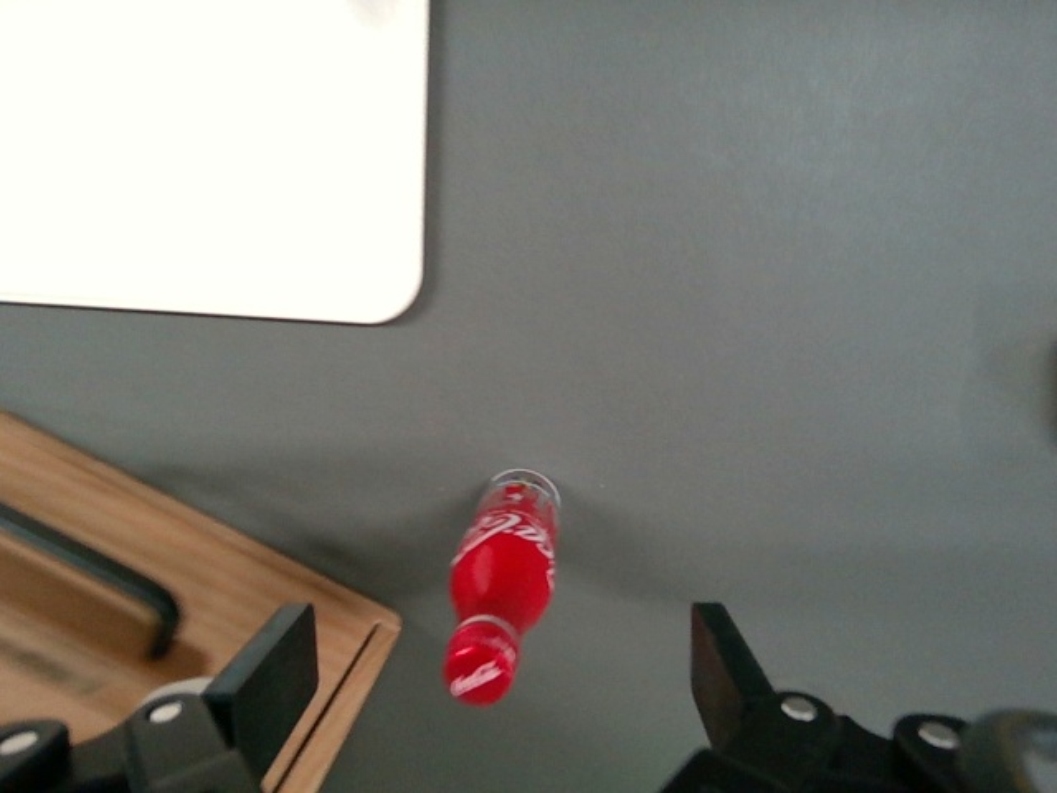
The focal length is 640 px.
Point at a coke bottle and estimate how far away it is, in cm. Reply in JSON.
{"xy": [501, 582], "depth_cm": 30.0}
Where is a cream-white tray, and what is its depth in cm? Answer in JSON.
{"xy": [199, 149], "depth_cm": 38.9}
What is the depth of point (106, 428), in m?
0.430
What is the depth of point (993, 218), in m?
0.378
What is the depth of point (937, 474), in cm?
41.0
